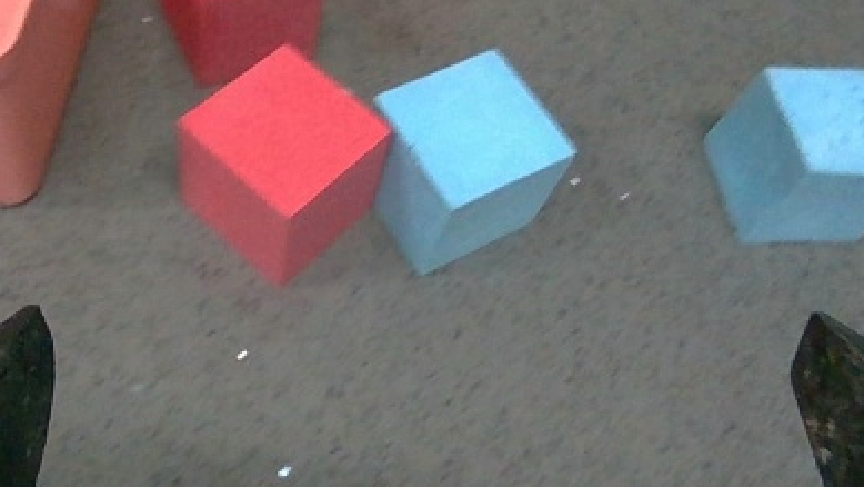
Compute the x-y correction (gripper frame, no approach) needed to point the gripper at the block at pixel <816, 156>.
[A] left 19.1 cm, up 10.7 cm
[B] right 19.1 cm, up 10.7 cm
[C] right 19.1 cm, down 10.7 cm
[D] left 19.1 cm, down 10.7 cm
[C]
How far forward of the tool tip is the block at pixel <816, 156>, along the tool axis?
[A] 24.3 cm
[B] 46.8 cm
[A]
